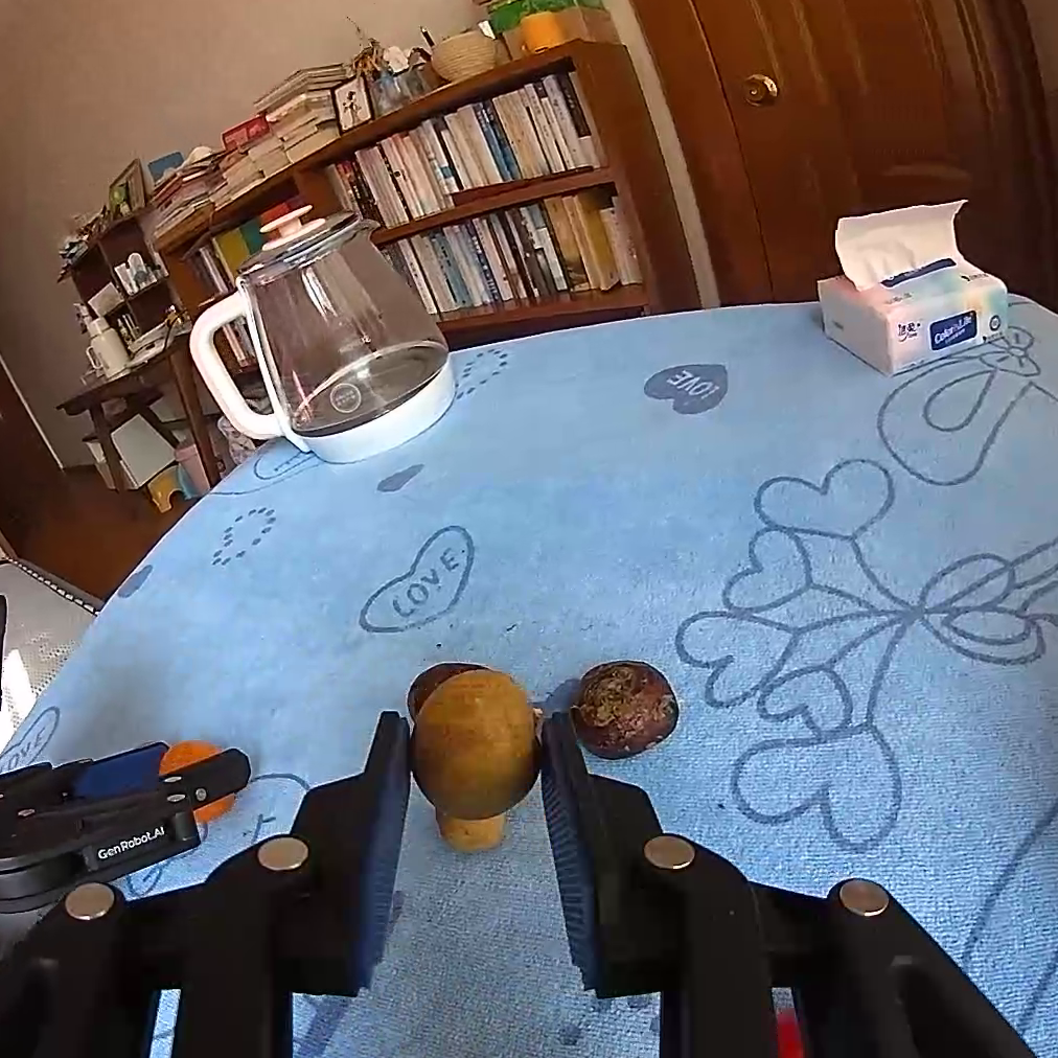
open gripper how much for the round yellow-brown fruit at (474, 734) in centimetres?
Answer:
~2.2cm
need distance the round yellow-brown fruit at (474, 734) to the tissue pack at (909, 299)
Use centimetres.
Answer:
~41.0cm
As seen in the photo, which lies farther from the camera: the round yellow-brown fruit at (474, 734) or the tissue pack at (909, 299)?
Answer:
The tissue pack
